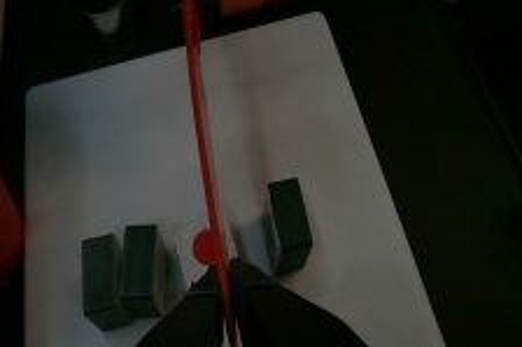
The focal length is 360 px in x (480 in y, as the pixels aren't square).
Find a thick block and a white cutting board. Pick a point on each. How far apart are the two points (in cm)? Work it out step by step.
Thick block: pixel (103, 257), depth ≈ 21.0 cm
White cutting board: pixel (110, 150), depth ≈ 26.7 cm
Difference across the image ≈ 5.7 cm
Depth difference = 26.7 - 21.0 = 5.7 cm
Total distance = √(difference across the image² + depth difference²) = √(5.7² + 5.7²) = 8.1 cm
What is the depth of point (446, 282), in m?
0.22
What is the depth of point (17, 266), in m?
0.24
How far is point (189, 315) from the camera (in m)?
0.10
